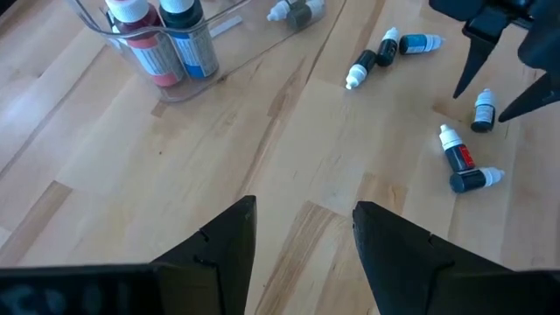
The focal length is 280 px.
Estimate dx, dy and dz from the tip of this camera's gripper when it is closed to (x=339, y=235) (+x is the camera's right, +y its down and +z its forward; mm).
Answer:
(40, 47, 140)

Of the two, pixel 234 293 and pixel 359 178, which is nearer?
pixel 234 293

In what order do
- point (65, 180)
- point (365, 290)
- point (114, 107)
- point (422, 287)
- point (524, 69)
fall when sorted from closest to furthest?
1. point (422, 287)
2. point (365, 290)
3. point (65, 180)
4. point (114, 107)
5. point (524, 69)

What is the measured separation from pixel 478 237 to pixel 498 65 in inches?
7.87

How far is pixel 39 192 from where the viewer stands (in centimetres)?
25.8

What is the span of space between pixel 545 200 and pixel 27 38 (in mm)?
566

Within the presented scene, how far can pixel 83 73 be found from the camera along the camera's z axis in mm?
303

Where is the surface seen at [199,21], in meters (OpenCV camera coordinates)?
(-0.071, -0.119, 0.240)

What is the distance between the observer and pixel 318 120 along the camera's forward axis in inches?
11.35

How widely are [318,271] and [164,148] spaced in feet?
0.604

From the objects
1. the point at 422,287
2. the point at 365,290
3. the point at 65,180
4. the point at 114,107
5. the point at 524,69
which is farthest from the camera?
the point at 524,69

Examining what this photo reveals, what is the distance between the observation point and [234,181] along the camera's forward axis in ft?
0.869

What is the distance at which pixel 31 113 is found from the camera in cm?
28.6

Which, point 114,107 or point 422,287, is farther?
point 114,107

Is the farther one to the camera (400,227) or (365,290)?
(365,290)

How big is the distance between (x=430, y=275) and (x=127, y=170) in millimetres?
273

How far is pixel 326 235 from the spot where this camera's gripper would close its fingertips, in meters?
0.150

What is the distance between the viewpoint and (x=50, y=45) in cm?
31.5

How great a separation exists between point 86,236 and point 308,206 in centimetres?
19.8

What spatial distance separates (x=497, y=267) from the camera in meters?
0.062

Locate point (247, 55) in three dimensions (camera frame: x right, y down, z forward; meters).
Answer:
(-0.039, -0.117, 0.315)

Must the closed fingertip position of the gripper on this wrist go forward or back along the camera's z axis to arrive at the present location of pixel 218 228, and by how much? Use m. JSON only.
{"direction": "back", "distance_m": 0.034}

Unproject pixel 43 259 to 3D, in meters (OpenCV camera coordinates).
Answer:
(-0.204, 0.084, 0.239)

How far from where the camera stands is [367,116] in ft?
0.954

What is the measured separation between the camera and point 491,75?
0.310m

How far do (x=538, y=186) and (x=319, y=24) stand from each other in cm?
28.0

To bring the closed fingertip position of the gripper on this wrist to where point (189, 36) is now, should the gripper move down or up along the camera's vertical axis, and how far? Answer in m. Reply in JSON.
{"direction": "up", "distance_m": 0.126}
